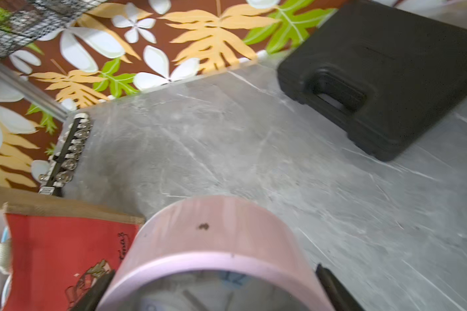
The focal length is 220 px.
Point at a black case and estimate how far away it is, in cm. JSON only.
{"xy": [398, 65], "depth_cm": 31.9}
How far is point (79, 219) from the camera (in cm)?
36.0
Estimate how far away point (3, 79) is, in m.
0.684
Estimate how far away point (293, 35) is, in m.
0.495
